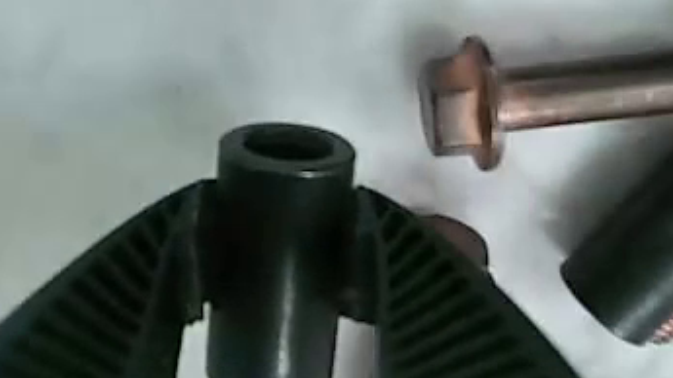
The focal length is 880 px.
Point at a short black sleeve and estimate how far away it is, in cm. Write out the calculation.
Position in the image: (279, 279)
Edges: (208, 257), (345, 274)
Size in pixels = sqrt((345 - 208)**2 + (274 - 257)**2) = 138 px
Real size ~ 2.0 cm
Distance from the camera = focal length * real size / size in pixels = 880 * 2.0 / 138 = 12.8 cm
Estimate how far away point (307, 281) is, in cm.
12.1
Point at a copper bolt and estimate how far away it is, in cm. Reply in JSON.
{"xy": [631, 86], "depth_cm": 13.2}
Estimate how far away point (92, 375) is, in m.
0.093
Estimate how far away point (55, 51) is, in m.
0.145
